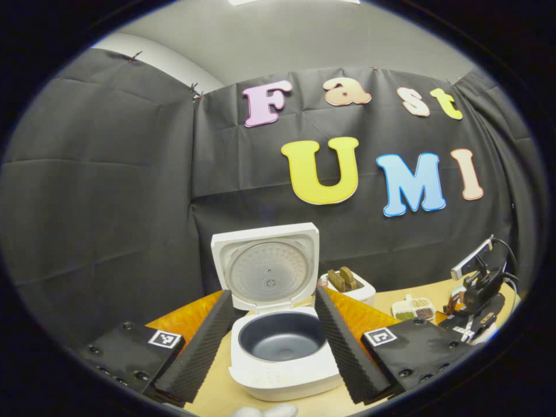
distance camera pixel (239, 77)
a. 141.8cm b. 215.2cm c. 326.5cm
b
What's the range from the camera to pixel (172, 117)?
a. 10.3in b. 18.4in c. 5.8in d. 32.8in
d
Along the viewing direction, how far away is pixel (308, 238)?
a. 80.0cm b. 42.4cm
b
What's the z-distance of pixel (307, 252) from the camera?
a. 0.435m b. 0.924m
a
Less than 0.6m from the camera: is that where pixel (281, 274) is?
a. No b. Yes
b
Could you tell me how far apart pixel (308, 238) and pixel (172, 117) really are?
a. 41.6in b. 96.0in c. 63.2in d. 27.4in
a
